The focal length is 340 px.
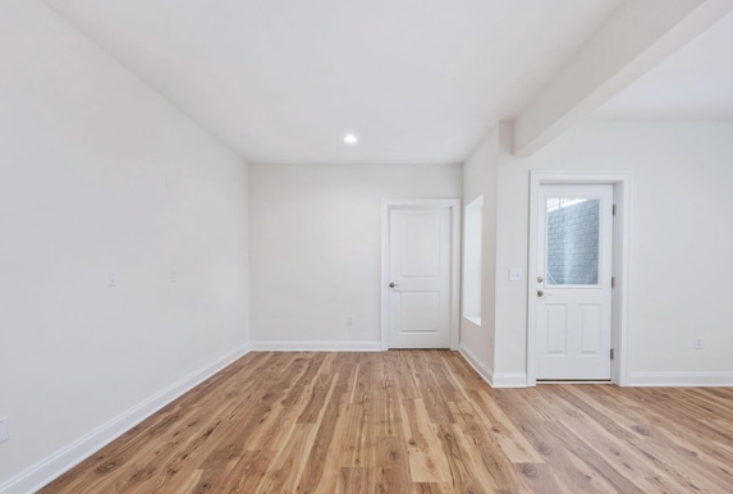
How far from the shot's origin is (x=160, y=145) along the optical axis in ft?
9.15

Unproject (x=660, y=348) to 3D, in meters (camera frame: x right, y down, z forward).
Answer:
(2.88, 1.00, 3.41)

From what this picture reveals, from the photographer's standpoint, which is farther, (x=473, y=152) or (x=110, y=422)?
(x=473, y=152)

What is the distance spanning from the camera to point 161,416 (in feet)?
8.65

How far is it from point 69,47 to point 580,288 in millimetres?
4441

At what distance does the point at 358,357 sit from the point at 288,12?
3.71 m

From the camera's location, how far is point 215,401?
295 centimetres

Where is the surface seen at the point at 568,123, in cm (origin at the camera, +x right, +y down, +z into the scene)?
(148, -91, 254)

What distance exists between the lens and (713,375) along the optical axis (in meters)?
3.39

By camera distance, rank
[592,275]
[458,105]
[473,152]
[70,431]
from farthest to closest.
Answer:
[473,152]
[592,275]
[458,105]
[70,431]

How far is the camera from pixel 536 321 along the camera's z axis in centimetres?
340

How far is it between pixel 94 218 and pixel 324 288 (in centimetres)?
292

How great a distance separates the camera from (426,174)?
474 centimetres

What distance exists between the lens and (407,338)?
4.77 m

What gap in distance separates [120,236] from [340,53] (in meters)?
1.94

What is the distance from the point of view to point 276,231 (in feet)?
15.5

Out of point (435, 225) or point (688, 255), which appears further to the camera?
point (435, 225)

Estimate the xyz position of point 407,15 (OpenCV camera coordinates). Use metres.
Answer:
(0.22, -1.25, 1.86)

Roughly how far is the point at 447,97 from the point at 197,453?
3.12 metres

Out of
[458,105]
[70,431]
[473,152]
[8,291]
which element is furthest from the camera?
[473,152]

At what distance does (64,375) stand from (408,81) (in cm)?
288

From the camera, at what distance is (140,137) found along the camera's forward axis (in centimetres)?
255

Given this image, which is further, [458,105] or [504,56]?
[458,105]
